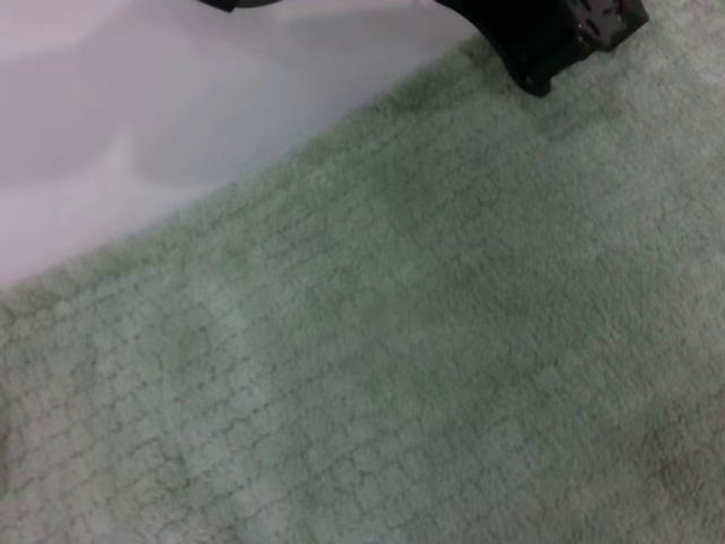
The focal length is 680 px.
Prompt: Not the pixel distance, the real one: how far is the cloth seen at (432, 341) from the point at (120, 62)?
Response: 0.17 metres

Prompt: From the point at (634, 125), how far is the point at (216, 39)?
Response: 0.17 metres

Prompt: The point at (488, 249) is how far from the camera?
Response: 0.24 metres

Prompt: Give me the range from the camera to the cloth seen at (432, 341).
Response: 0.22 metres

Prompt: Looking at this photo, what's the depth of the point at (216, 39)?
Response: 0.28 metres

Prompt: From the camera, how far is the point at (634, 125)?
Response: 0.25 metres

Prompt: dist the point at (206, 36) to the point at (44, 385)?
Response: 0.15 metres

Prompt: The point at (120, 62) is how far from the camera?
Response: 0.28 metres

